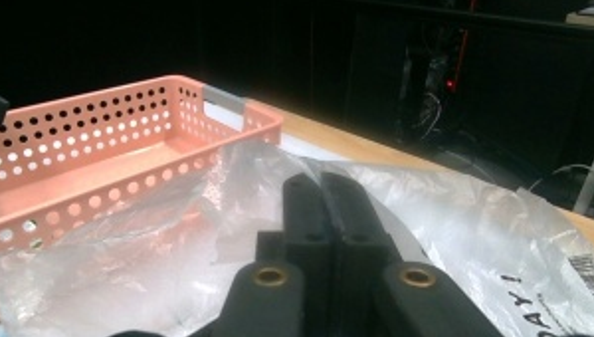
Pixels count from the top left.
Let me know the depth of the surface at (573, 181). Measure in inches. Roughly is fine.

Approx. 63 in

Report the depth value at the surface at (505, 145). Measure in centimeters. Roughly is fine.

Approx. 180 cm

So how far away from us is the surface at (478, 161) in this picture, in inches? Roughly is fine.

Approx. 73 in

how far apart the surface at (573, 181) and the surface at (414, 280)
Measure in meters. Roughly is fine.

Approx. 1.82 m

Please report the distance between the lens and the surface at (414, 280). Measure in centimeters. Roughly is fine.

Approx. 7 cm

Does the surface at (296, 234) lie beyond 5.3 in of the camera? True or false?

False

